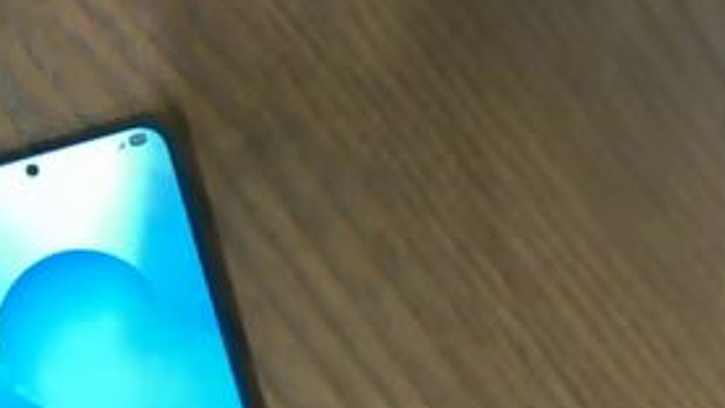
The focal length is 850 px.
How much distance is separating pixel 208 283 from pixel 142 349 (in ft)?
0.08

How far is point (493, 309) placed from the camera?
0.886 ft

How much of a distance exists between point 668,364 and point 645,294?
2.6cm

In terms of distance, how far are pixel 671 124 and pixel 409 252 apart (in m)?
0.10

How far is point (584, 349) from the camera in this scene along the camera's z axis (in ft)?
0.93

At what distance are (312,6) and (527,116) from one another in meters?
0.08

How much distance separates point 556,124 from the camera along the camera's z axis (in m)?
0.28

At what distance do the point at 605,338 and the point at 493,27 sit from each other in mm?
105

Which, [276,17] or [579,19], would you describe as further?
[579,19]

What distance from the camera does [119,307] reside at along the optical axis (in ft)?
0.72

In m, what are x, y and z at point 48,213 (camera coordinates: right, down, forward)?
(-0.082, 0.002, 0.212)

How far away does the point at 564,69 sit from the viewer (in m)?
0.28

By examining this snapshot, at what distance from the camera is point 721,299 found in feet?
0.99

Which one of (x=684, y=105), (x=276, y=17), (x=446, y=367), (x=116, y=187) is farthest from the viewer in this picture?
(x=684, y=105)

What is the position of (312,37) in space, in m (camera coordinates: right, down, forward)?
(-0.015, -0.047, 0.244)

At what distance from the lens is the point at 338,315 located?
0.824 ft

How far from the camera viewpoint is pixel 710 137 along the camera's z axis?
29.8 centimetres

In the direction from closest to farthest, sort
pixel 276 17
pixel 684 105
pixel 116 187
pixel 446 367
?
1. pixel 116 187
2. pixel 276 17
3. pixel 446 367
4. pixel 684 105

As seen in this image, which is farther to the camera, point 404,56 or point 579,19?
point 579,19

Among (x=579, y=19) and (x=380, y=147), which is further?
(x=579, y=19)

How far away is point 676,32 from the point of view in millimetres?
291

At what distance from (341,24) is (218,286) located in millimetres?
83

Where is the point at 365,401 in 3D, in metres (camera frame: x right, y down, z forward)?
(0.000, 0.059, 0.256)
